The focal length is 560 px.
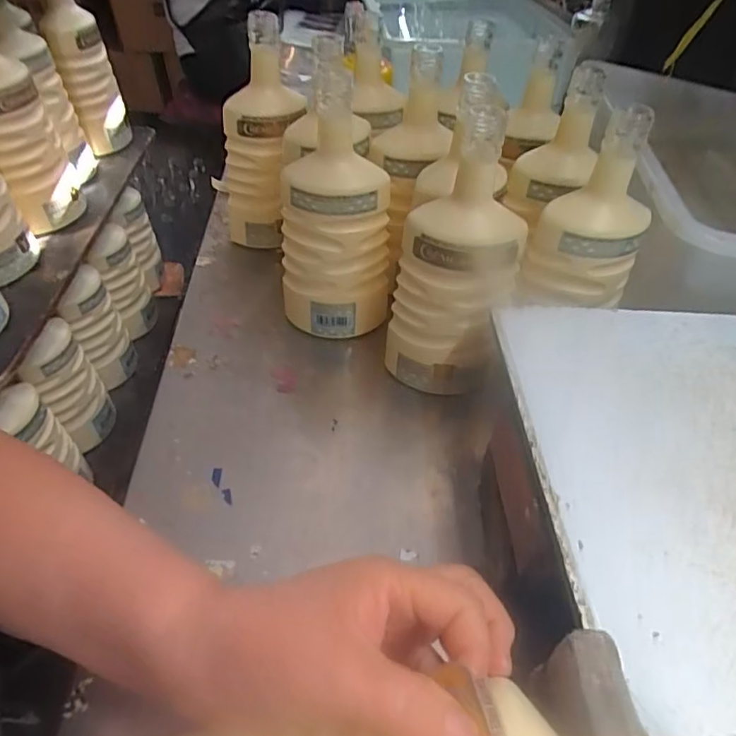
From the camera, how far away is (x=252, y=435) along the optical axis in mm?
504

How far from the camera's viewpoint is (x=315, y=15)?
3.945 ft

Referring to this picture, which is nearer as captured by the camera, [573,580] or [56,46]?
[573,580]

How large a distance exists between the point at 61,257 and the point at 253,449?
14.30 inches

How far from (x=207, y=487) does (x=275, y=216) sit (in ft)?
1.168

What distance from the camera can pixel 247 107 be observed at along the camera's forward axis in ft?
1.921

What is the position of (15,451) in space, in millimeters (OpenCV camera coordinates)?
(-205, 49, 323)

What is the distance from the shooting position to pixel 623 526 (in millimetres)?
318

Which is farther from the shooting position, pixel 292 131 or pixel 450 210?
pixel 292 131

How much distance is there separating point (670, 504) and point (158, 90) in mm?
1994

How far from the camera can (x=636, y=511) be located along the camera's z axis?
0.326m

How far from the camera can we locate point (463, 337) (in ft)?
1.653

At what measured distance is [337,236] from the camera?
1.696 ft

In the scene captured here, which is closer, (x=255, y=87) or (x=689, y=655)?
(x=689, y=655)

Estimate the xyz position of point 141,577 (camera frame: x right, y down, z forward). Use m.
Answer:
(-0.102, 0.094, 0.251)

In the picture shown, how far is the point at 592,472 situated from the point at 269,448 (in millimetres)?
271

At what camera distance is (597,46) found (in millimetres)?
882

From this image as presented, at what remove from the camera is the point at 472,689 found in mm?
209

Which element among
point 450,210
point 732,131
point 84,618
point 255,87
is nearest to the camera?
point 84,618

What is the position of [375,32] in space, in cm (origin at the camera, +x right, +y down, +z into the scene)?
(0.8, -34.2, 56.8)

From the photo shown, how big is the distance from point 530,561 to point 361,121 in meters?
0.465

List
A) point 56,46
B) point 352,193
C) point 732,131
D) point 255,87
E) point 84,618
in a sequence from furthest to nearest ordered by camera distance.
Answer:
point 732,131 → point 56,46 → point 255,87 → point 352,193 → point 84,618

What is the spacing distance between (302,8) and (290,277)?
2.951 feet
